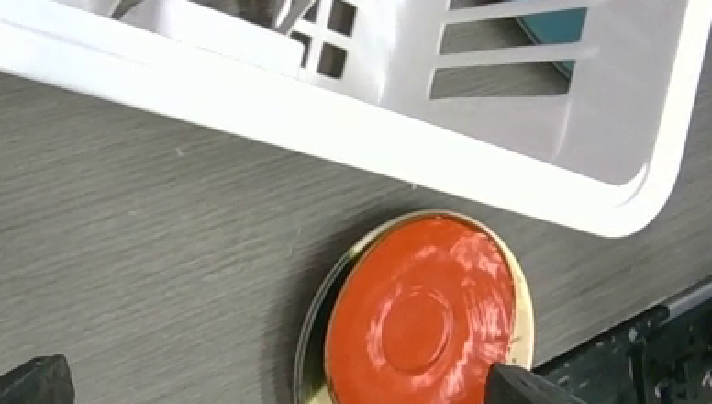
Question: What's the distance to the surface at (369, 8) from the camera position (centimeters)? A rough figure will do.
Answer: 37

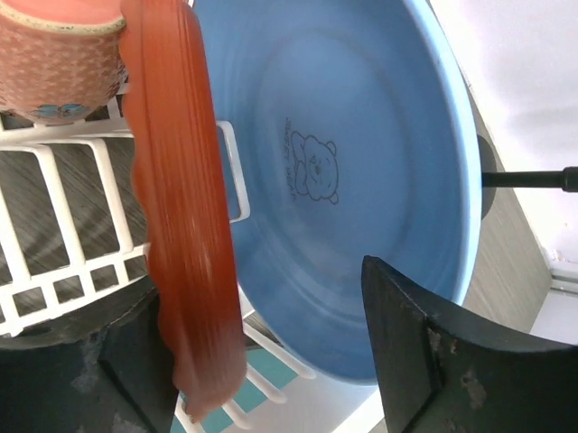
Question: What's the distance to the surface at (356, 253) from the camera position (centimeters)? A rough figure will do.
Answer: 18

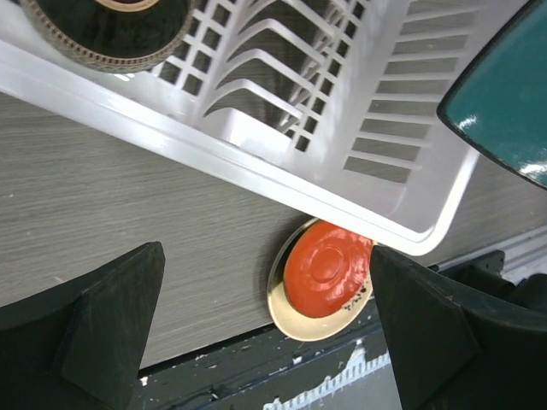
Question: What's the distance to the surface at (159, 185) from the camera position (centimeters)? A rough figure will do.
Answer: 31

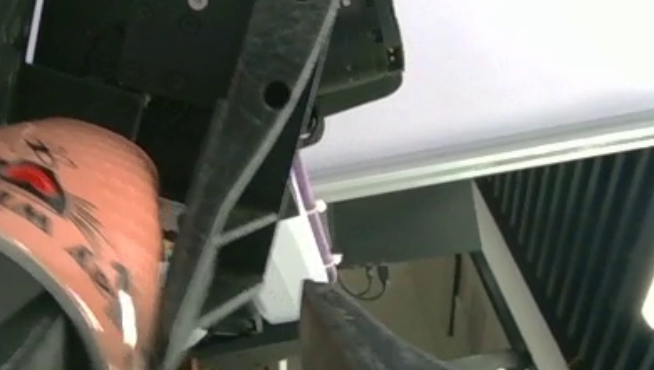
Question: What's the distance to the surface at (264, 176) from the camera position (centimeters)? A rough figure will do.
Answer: 22

